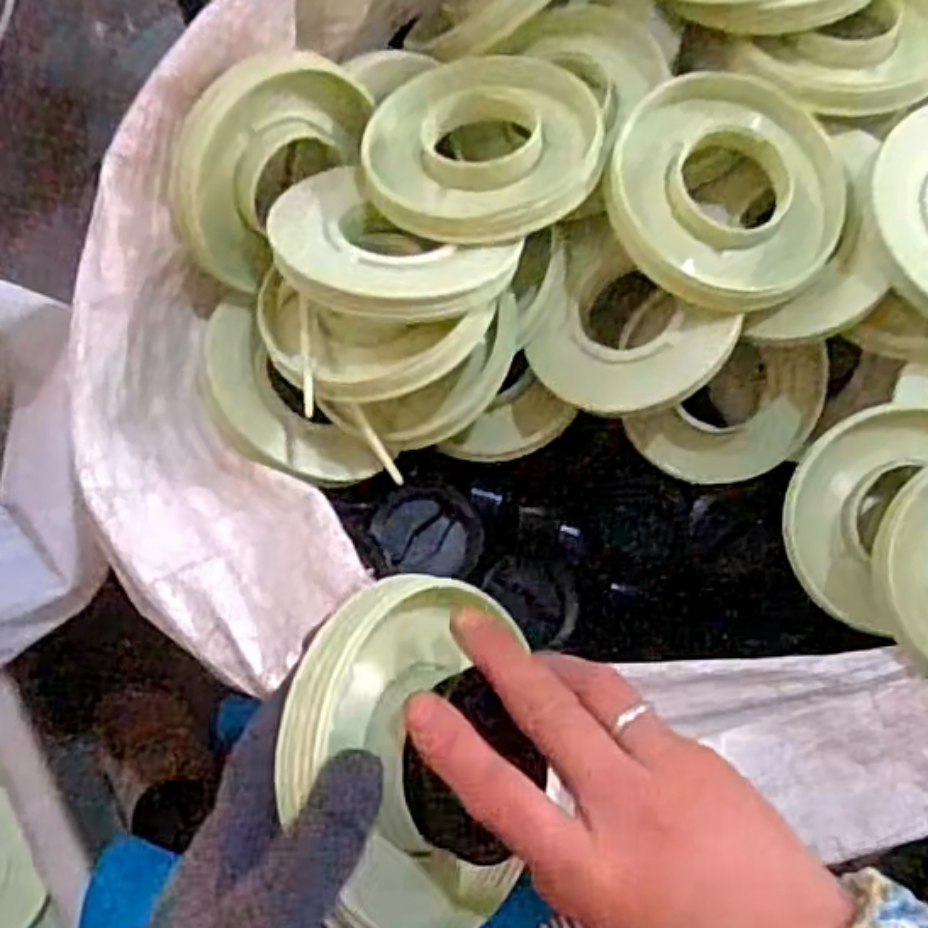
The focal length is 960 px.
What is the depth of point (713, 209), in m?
0.513
